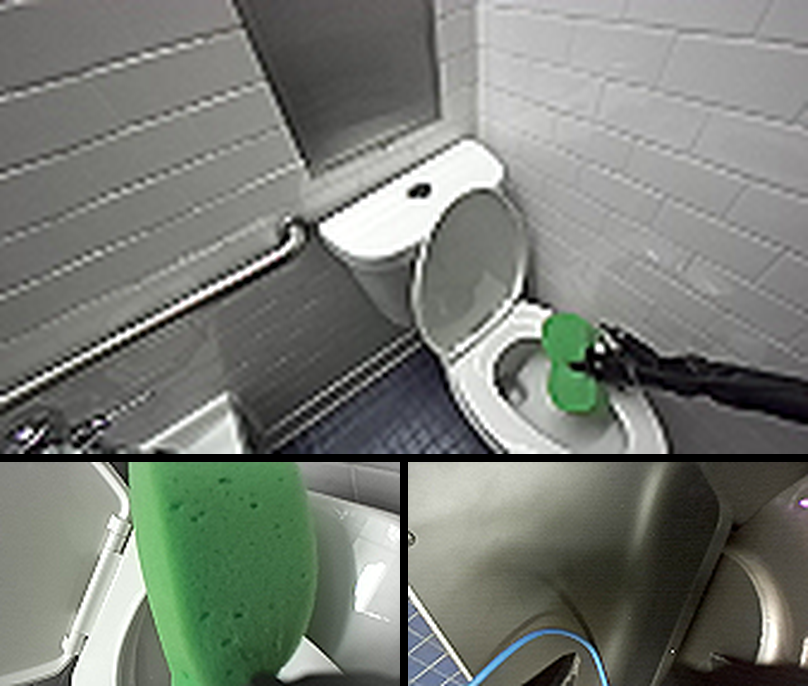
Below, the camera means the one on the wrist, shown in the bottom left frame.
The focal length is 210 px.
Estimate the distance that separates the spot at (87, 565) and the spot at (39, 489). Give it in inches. Approximately 4.0 in.
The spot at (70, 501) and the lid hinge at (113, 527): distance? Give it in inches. Approximately 2.2 in.
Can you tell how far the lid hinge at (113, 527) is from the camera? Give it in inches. Approximately 10.7 in.
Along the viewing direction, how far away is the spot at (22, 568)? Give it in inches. Approximately 10.0 in.
